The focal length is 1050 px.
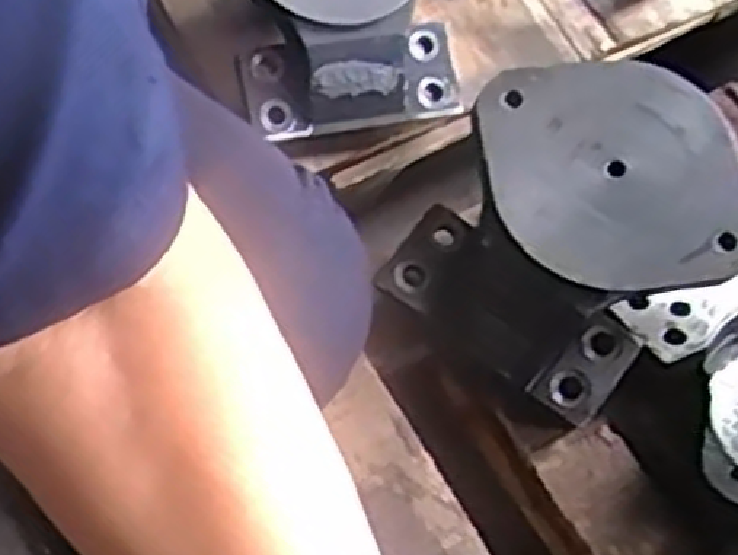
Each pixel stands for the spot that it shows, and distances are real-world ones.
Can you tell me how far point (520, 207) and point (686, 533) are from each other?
204mm

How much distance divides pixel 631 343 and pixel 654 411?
0.047m

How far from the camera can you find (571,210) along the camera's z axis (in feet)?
2.022

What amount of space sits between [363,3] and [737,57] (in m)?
0.335

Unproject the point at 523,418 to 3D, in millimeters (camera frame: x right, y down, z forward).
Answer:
(86, 82, 625)

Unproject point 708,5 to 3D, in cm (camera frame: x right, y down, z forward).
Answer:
(23.1, -18.9, 78.8)

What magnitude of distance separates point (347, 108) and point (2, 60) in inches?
20.76

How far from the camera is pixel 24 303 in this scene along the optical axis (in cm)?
22.6

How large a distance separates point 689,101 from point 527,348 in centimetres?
16.2

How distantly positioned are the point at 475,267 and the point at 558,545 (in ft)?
0.542

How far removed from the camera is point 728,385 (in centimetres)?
63.4

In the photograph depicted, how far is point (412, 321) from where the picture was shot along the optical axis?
0.645 m

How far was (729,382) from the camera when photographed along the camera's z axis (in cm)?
63.2

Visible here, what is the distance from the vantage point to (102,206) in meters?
0.223

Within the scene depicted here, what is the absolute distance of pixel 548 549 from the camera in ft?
2.057

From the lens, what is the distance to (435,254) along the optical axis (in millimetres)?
631

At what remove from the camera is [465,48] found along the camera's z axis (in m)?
0.759

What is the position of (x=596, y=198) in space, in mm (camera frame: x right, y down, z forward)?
(123, -43, 617)
